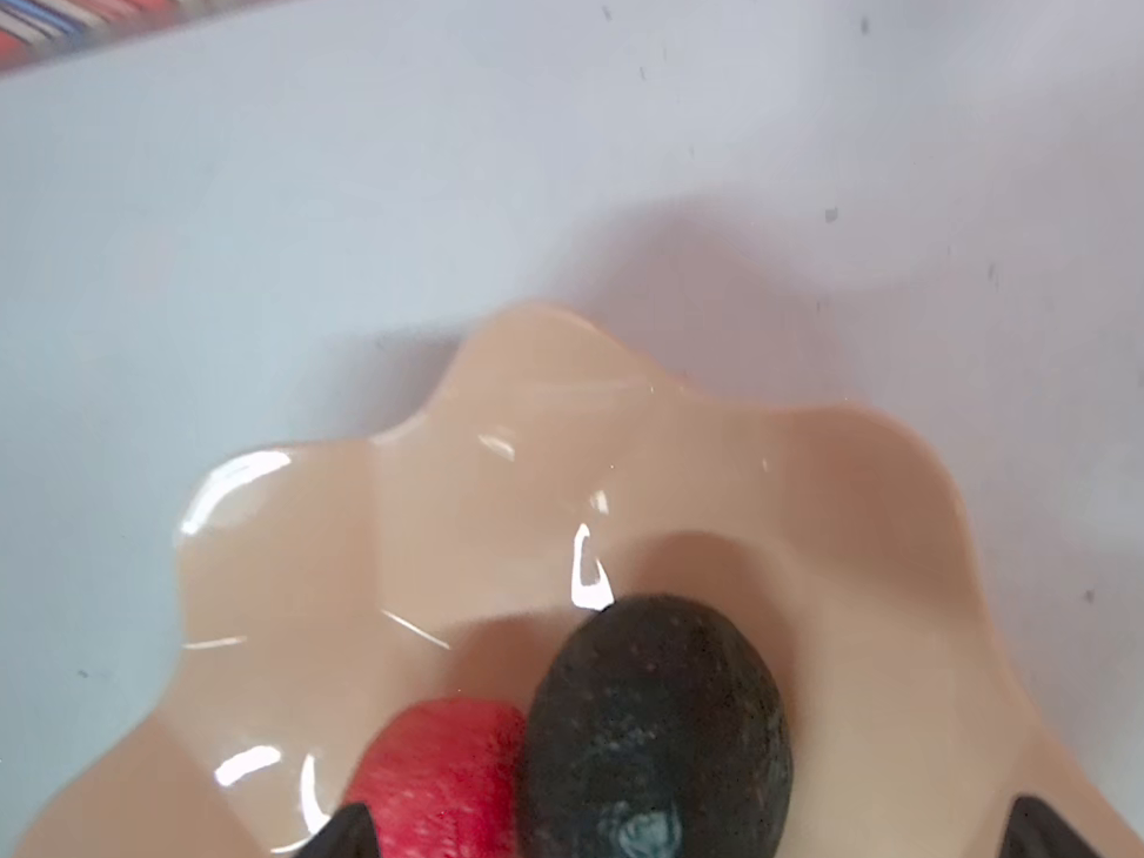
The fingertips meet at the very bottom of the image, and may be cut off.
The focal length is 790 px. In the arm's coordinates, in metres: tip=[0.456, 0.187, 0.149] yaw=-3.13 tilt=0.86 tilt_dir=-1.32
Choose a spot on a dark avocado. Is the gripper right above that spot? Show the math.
Dark avocado: pixel (655, 775)
Where the gripper would land: (773, 781)
Error right in the picture: about -0.022 m
Error up in the picture: about 0.002 m
Picture right, in the arm's axes = (cos(yaw), sin(yaw)) = (cos(-3.13), sin(-3.13)) = (-1.000, -0.012)
Picture up, in the arm's axes = (-sin(yaw), cos(yaw)) = (0.012, -1.000)
Move = error right * picture right + error up * picture up = -0.022 * (-1.000, -0.012) + 0.002 * (0.012, -1.000) = (0.022, -0.002) m
New position = tip + move = (0.456, 0.187) + (0.022, -0.002) = (0.478, 0.185) m
Distance to move = sqrt(0.022^2 + (-0.002)^2) = 0.022 m
Lined up (within 0.02 m)? 0.022 >= 0.02, so no
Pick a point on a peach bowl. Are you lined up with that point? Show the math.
Peach bowl: pixel (396, 564)
Where the gripper would land: (773, 781)
Error right in the picture: about -0.110 m
Error up in the picture: about 0.051 m
Picture right, in the arm's axes = (cos(yaw), sin(yaw)) = (cos(-3.13), sin(-3.13)) = (-1.000, -0.012)
Picture up, in the arm's axes = (-sin(yaw), cos(yaw)) = (0.012, -1.000)
Move = error right * picture right + error up * picture up = -0.110 * (-1.000, -0.012) + 0.051 * (0.012, -1.000) = (0.111, -0.050) m
New position = tip + move = (0.456, 0.187) + (0.111, -0.050) = (0.567, 0.137) m
Distance to move = sqrt(0.111^2 + (-0.050)^2) = 0.122 m
Lined up (within 0.02 m)? 0.122 >= 0.02, so no
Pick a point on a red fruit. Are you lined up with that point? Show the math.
Red fruit: pixel (435, 781)
Where the gripper would land: (773, 781)
Error right in the picture: about -0.078 m
Error up in the picture: about -0.001 m
Picture right, in the arm's axes = (cos(yaw), sin(yaw)) = (cos(-3.13), sin(-3.13)) = (-1.000, -0.012)
Picture up, in the arm's axes = (-sin(yaw), cos(yaw)) = (0.012, -1.000)
Move = error right * picture right + error up * picture up = -0.078 * (-1.000, -0.012) + (-0.001) * (0.012, -1.000) = (0.078, 0.002) m
New position = tip + move = (0.456, 0.187) + (0.078, 0.002) = (0.534, 0.189) m
Distance to move = sqrt(0.078^2 + 0.002^2) = 0.078 m
Lined up (within 0.02 m)? 0.078 >= 0.02, so no
